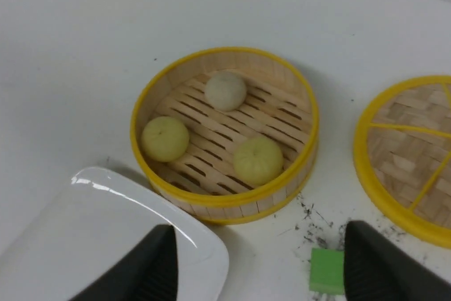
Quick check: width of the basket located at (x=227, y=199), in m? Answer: 0.216 meters
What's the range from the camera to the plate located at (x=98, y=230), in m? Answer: 0.473 meters
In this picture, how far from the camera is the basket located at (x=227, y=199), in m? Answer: 0.408 meters
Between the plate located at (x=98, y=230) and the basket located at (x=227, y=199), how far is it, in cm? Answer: 17.2 centimeters
